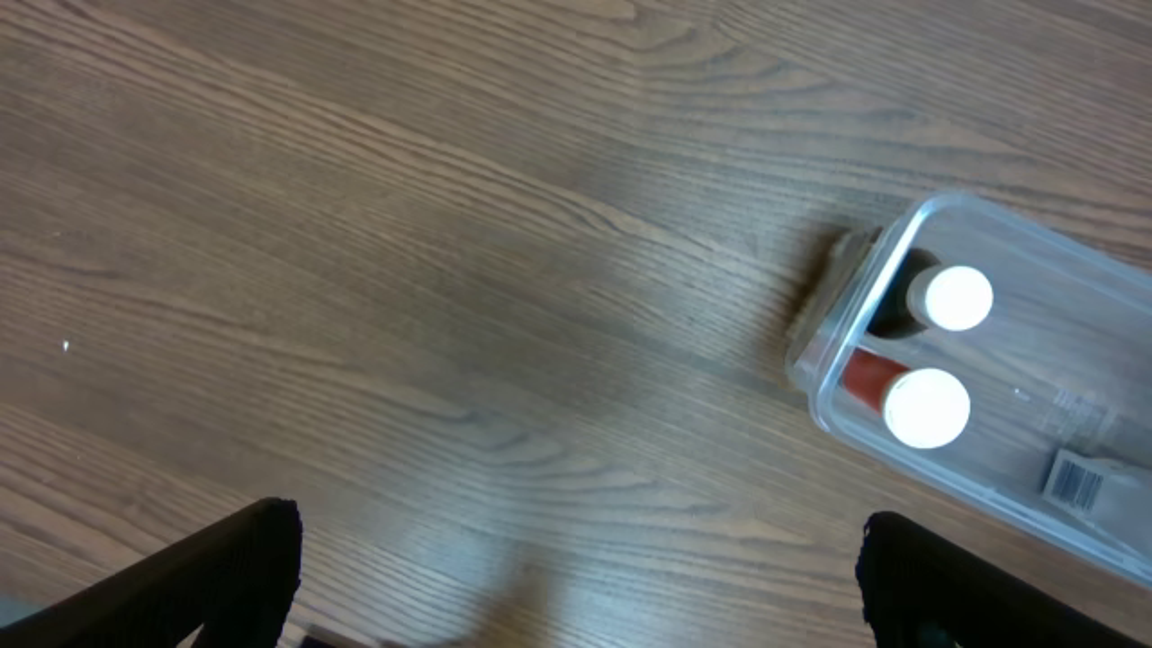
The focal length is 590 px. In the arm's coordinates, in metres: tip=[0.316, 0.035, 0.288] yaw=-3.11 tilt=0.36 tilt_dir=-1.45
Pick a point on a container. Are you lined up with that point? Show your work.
Container: pixel (1050, 362)
Going straight down, the gripper lands at: (592, 335)
Error right in the picture ≈ 0.298 m
Error up in the picture ≈ -0.014 m
Picture right, in the arm's axes = (cos(yaw), sin(yaw)) = (cos(-3.11), sin(-3.11)) = (-1.000, -0.032)
Picture up, in the arm's axes = (-sin(yaw), cos(yaw)) = (0.032, -1.000)
Move = error right · picture right + error up · picture up = 0.298 · (-1.000, -0.032) + (-0.014) · (0.032, -1.000) = (-0.298, 0.004) m
Target = tip + move = (0.316, 0.035) + (-0.298, 0.004) = (0.018, 0.039) m
Length of the move = √((-0.298)² + 0.004²) = 0.298 m
Lined up (within 0.02 m)? 0.298 ≥ 0.02, so no
